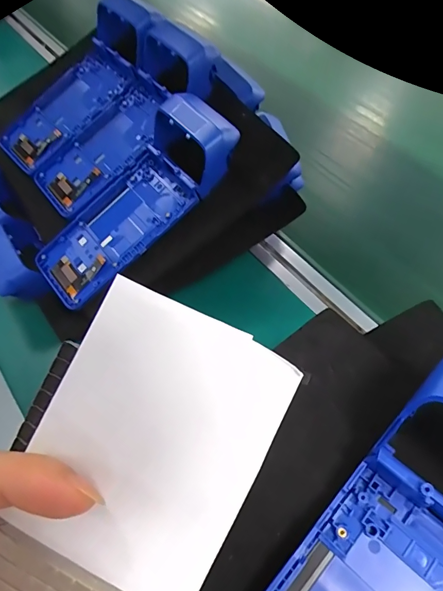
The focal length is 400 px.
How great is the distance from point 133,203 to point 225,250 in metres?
0.105

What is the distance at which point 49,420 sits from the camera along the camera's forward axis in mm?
133

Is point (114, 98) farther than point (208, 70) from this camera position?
Yes

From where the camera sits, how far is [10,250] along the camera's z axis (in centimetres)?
39.9

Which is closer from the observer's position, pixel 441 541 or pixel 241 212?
pixel 441 541

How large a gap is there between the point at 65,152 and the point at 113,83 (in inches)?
3.82

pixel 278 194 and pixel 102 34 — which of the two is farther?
pixel 102 34

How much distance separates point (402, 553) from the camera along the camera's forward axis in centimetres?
15.9

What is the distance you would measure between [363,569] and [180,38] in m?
0.444

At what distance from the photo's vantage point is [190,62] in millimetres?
389

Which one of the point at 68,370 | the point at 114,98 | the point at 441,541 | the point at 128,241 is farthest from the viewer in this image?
the point at 114,98

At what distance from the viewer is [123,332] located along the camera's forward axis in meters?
0.145

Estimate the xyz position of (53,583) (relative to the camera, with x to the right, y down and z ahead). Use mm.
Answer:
(-52, 89, 120)

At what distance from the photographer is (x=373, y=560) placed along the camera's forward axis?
0.527 ft

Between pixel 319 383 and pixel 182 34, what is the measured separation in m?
0.371

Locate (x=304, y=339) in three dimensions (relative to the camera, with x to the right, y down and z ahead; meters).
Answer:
(0.046, 0.024, 0.223)

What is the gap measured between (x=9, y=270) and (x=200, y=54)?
275mm

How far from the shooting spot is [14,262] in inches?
15.35

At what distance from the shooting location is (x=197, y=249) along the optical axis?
397mm

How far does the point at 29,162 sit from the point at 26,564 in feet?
1.464

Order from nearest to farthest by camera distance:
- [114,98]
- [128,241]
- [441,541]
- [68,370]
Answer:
[68,370] < [441,541] < [128,241] < [114,98]

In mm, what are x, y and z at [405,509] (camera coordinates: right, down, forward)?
(80, 93, 170)

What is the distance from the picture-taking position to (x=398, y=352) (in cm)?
21.4
